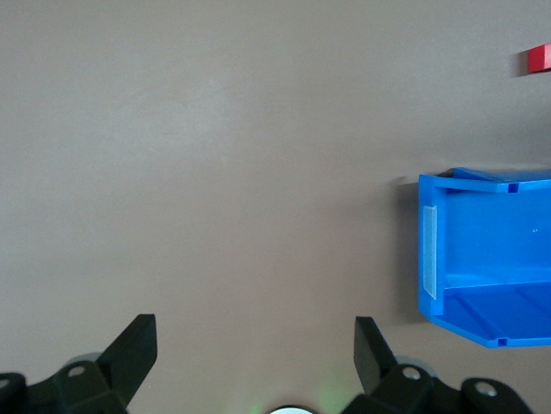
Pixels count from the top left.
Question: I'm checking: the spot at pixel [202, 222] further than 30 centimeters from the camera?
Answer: Yes.

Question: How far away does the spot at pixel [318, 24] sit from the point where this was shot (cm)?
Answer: 55.1 centimeters.

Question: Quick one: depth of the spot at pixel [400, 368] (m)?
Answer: 0.109 meters.

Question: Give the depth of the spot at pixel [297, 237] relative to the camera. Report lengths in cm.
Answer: 62.1 centimeters.

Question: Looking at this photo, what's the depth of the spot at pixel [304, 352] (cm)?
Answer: 66.4 centimeters.

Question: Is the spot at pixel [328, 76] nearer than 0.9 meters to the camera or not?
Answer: Yes.

